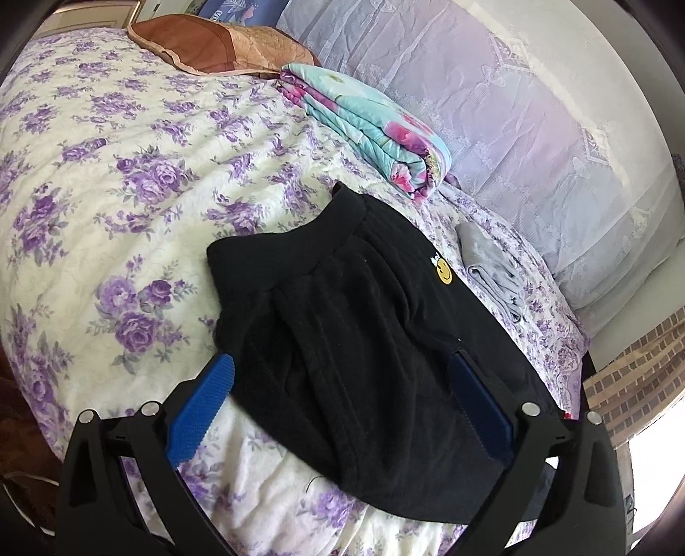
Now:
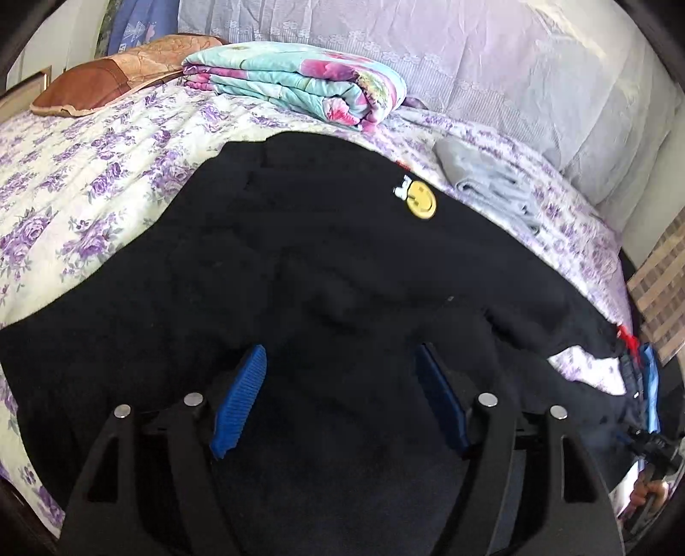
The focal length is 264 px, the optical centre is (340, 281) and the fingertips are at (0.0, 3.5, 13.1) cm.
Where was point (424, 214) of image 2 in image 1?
[444, 281]
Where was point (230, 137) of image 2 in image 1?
[328, 172]
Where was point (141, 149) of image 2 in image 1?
[265, 149]
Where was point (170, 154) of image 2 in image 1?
[294, 171]
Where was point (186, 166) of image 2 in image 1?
[300, 185]
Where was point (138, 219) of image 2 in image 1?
[274, 220]
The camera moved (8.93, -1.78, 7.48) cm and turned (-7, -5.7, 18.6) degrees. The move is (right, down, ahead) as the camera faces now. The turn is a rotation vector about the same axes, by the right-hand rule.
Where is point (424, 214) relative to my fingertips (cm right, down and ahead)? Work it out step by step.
Match in image 1: (444, 281)
Lens distortion: too large to triangulate
Depth ≈ 26.0 cm
Right of the camera ≈ 8.8 cm
Down from the camera ≈ -6.9 cm
From the fingertips = (right, down, depth) − fingertips = (8.8, -6.9, 26.0) − (0.0, 3.5, 13.1) = (8.8, -10.4, 12.9) cm
Would the fingertips close on that exact spot? no
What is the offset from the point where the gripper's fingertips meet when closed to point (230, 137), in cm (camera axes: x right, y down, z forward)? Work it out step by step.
Match in image 1: (328, 172)
Lens distortion: too large to triangulate
Depth ≈ 25.4 cm
Right of the camera ≈ -12.7 cm
Down from the camera ≈ -16.6 cm
From the fingertips = (right, down, depth) − fingertips = (-12.7, -16.6, 25.4) − (0.0, 3.5, 13.1) = (-12.7, -20.1, 12.3) cm
Would the fingertips close on that exact spot? no
